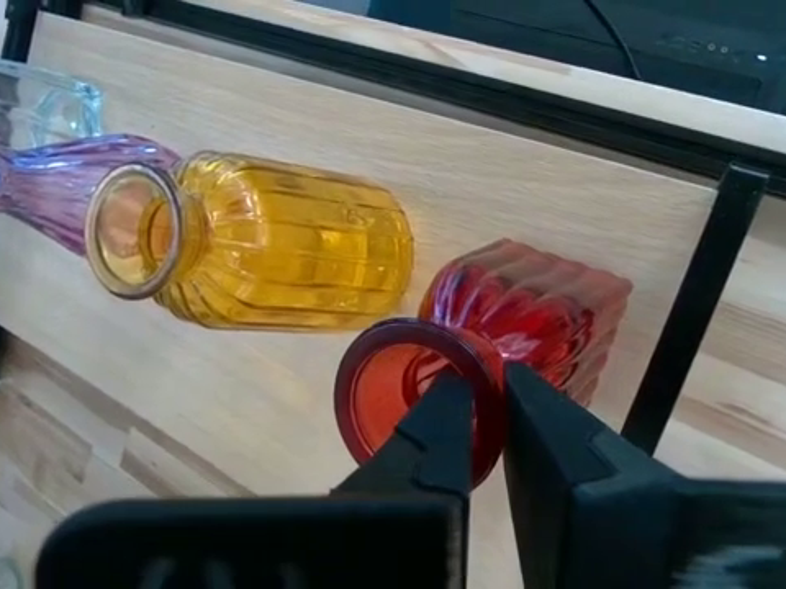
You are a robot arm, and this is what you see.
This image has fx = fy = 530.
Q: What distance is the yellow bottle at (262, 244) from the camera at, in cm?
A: Around 15.2 cm.
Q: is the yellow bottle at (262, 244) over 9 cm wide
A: no
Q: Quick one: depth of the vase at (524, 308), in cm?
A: It's 13.3 cm away.
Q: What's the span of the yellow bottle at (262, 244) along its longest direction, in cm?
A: 11.2 cm end to end.
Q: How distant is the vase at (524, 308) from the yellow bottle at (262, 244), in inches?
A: ~3.0 in
